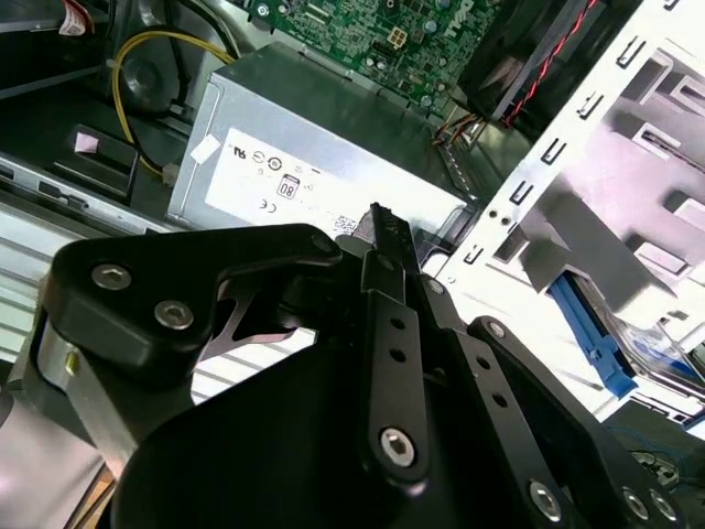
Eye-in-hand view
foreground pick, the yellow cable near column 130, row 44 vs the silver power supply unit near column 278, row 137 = silver power supply unit
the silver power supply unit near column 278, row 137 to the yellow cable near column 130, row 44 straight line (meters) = 0.152
